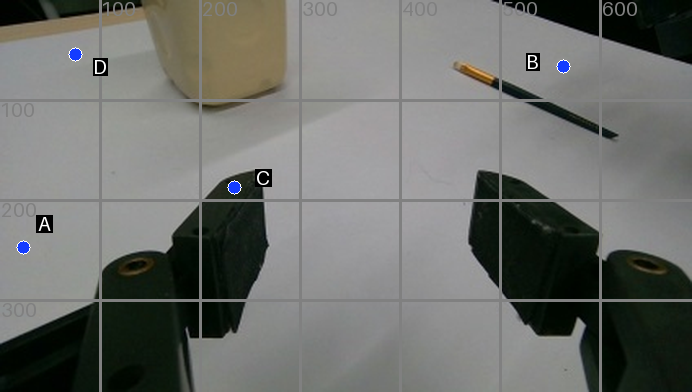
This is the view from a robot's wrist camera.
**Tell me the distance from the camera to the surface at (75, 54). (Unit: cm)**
30.9

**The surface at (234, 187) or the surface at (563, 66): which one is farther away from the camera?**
surface at (563, 66)

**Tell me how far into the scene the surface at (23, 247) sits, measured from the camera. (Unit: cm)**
17.0

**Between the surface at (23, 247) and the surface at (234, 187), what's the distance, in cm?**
14.9

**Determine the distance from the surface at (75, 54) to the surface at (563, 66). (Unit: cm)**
47.7

